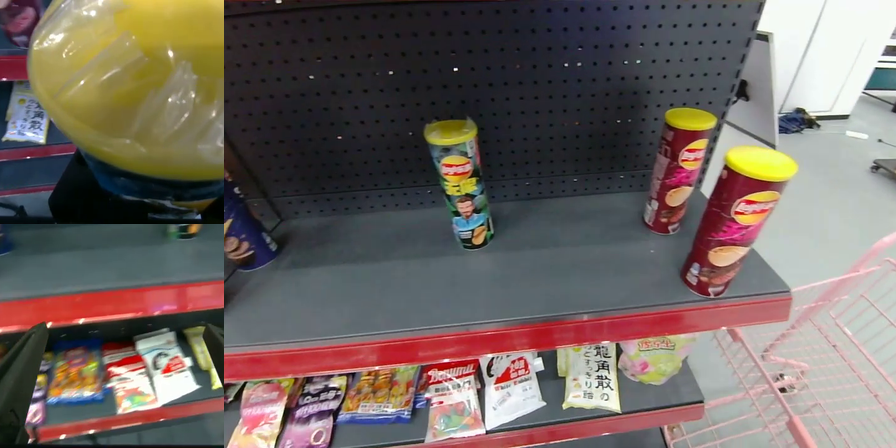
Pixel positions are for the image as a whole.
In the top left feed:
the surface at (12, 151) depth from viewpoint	70.1 cm.
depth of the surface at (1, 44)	33.4 cm.
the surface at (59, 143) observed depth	70.4 cm.
